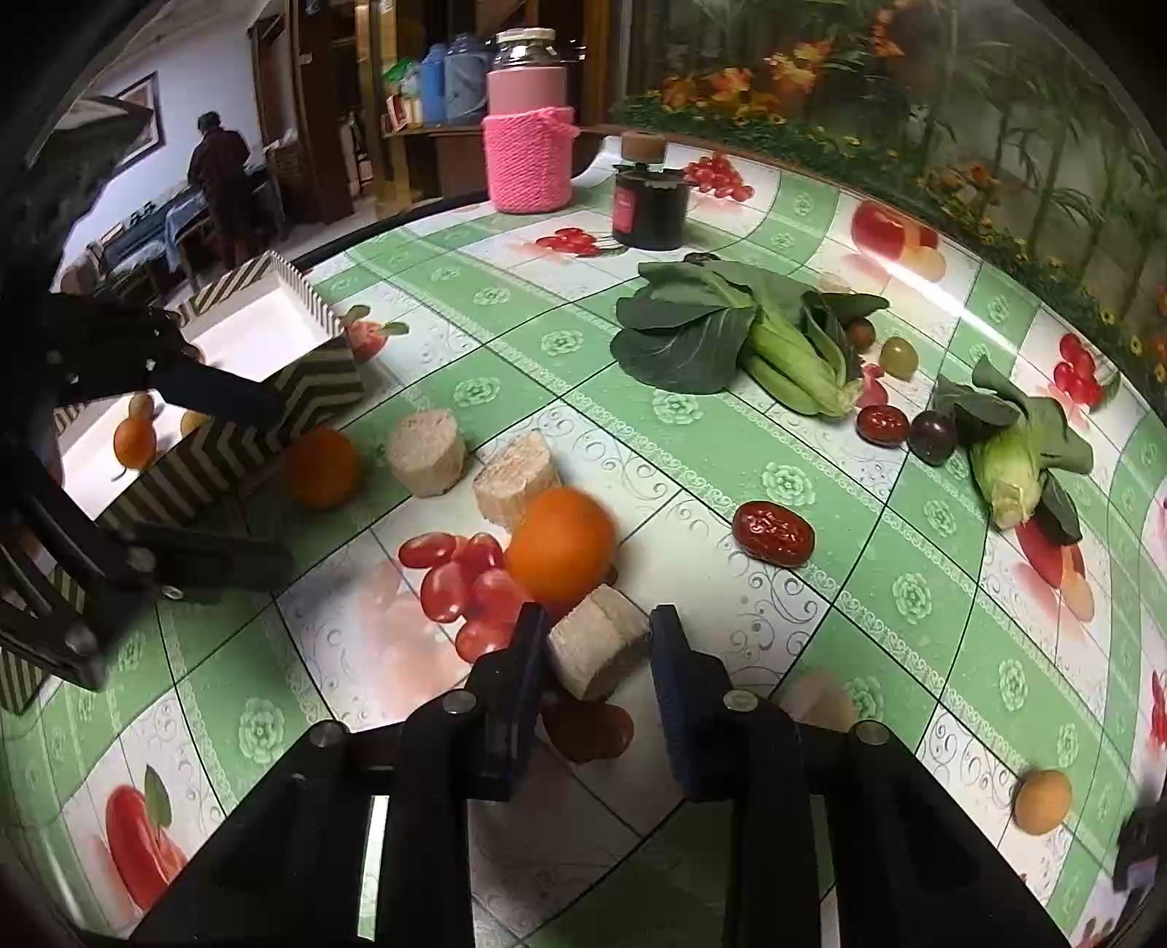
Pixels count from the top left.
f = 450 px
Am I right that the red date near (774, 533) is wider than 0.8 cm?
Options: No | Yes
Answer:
Yes
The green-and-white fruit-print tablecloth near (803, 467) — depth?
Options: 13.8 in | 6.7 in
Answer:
6.7 in
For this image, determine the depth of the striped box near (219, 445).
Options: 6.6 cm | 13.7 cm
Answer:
13.7 cm
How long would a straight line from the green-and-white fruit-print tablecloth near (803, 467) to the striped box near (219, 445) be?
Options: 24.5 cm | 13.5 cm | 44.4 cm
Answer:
24.5 cm
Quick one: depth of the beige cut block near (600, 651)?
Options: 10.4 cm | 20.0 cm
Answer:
10.4 cm
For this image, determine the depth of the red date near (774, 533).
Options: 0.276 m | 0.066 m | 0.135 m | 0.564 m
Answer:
0.135 m
